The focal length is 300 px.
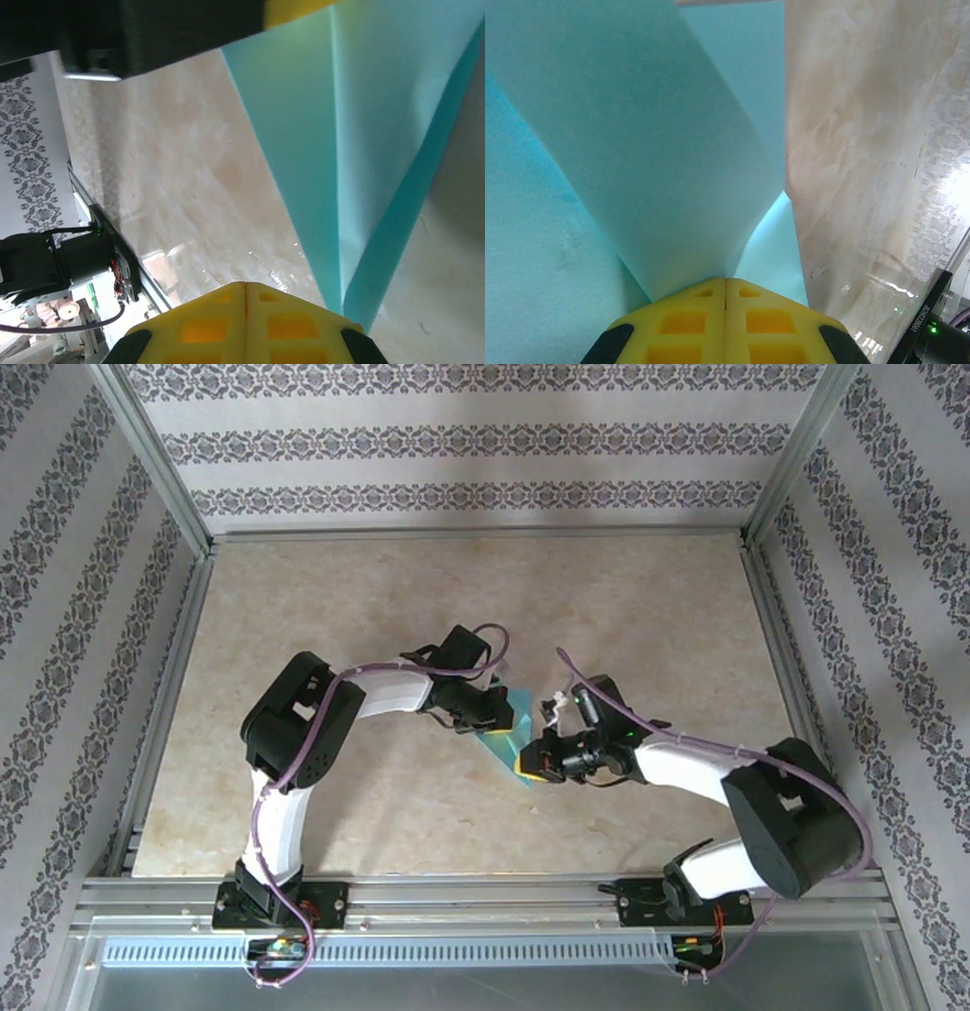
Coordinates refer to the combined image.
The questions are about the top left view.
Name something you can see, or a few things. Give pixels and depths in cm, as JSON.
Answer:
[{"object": "sheet", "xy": [356, 151], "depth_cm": 9.8}]

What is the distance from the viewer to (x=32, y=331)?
34.5 centimetres

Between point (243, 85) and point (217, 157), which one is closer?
point (243, 85)

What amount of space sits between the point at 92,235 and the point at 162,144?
0.275 metres

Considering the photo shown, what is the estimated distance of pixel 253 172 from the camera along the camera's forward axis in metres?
0.145

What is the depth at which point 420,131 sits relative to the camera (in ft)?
0.267

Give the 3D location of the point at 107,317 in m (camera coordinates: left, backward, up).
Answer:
(0.317, -0.695, -0.311)

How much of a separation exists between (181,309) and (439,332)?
7.9 centimetres

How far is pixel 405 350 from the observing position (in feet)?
0.333

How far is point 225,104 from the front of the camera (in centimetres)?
15.0

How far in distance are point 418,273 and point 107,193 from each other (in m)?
0.392

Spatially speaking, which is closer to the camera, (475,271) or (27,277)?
(475,271)

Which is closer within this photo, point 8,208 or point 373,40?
point 373,40

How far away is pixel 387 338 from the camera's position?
10.6 cm

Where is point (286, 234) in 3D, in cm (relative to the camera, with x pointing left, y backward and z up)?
(-2.0, -13.6, -2.3)

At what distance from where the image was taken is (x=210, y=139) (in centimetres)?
16.9

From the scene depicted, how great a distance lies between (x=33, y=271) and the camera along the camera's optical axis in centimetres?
35.4
